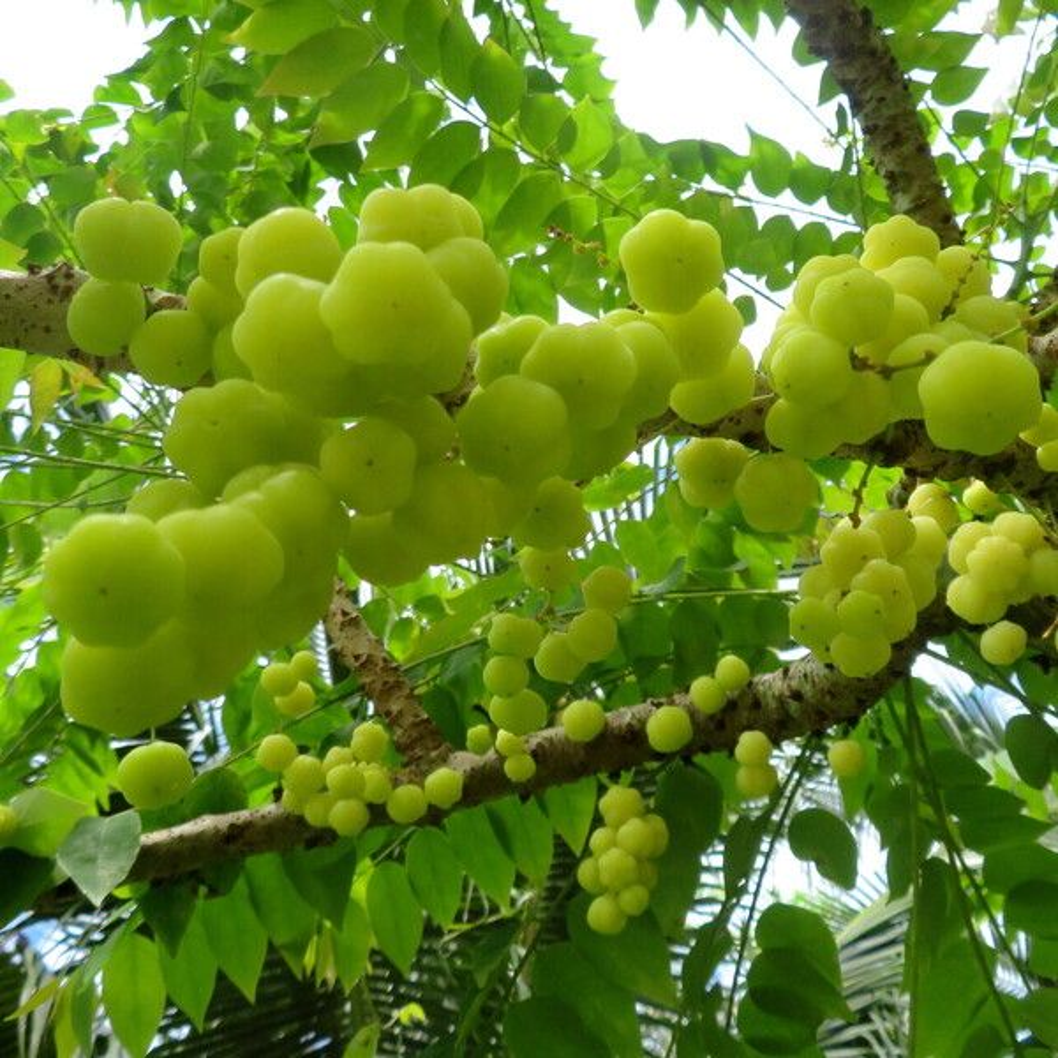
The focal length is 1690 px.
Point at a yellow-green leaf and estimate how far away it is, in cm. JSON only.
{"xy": [320, 62], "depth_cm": 47.3}
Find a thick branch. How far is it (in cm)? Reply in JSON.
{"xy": [566, 759], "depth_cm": 49.6}
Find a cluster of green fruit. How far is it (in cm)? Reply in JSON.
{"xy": [187, 589], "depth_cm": 27.7}
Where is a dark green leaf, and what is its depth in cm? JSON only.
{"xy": [685, 840], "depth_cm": 49.8}
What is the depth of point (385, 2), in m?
0.477
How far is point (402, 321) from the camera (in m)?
0.290
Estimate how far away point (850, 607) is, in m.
0.395
